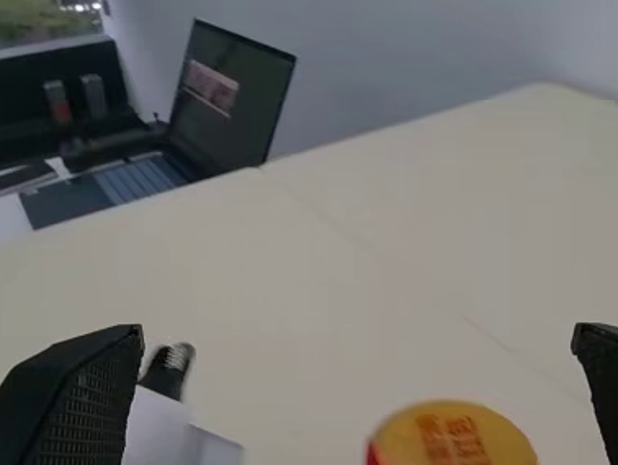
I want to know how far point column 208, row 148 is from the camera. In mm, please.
About 973mm
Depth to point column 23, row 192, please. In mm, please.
About 921mm
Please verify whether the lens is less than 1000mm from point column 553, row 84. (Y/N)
Y
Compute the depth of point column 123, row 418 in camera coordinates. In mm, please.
About 91mm
